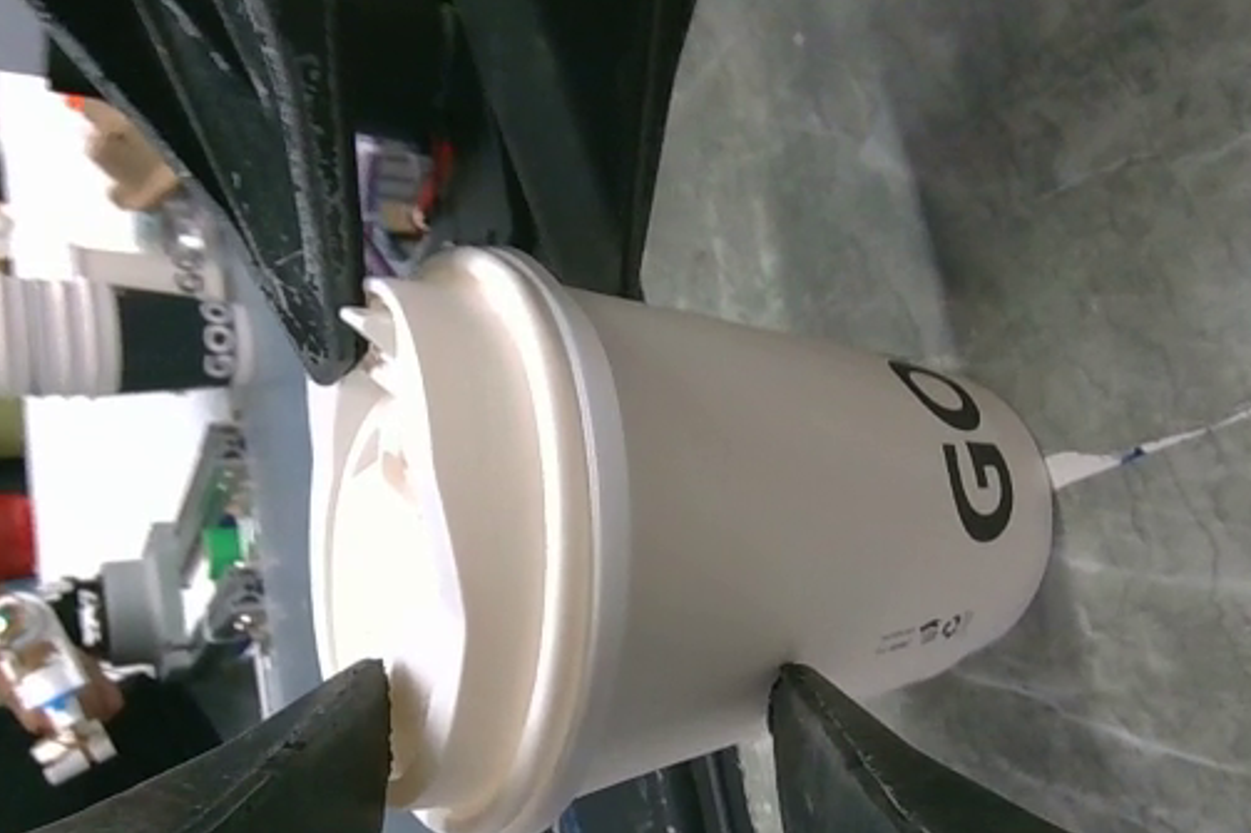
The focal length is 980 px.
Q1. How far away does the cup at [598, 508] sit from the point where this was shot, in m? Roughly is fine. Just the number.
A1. 0.12

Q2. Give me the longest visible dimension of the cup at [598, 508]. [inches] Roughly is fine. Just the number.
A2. 5

